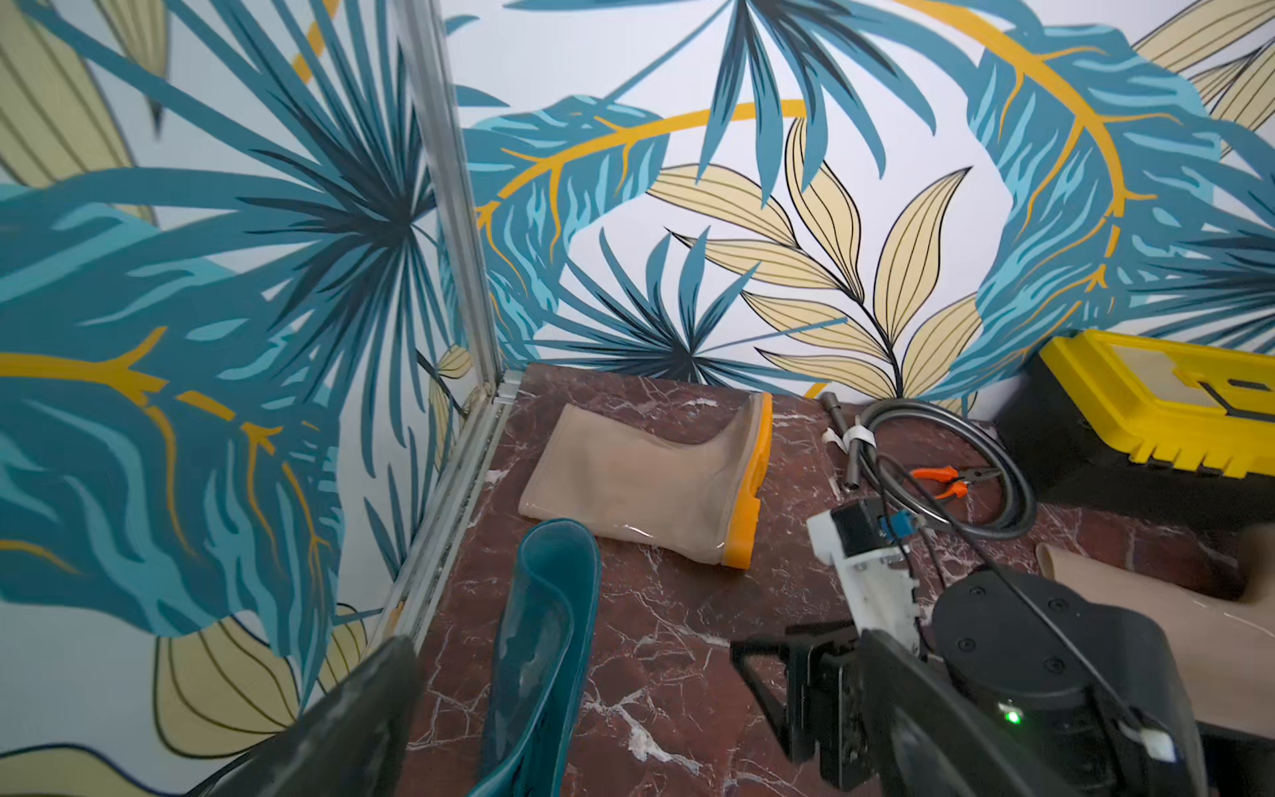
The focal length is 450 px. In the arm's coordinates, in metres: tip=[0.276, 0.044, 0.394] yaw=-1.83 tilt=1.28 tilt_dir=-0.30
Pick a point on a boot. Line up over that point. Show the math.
Boot: pixel (653, 491)
Spot straight below the gripper: below the picture
Gap right in the picture: about 0.063 m
Gap up in the picture: about 0.282 m
Picture right, in the arm's axes = (cos(yaw), sin(yaw)) = (cos(-1.83), sin(-1.83)) = (-0.256, -0.967)
Picture up, in the arm's axes = (-sin(yaw), cos(yaw)) = (0.967, -0.256)
Move = gap right * picture right + gap up * picture up = 0.063 * (-0.256, -0.967) + 0.282 * (0.967, -0.256) = (0.257, -0.133) m
Goal = tip + move = (0.276, 0.044) + (0.257, -0.133) = (0.533, -0.089) m
Distance to move = sqrt(0.257^2 + (-0.133)^2) = 0.289 m
Lined up already (within 0.02 m)? 0.289 >= 0.02, so no
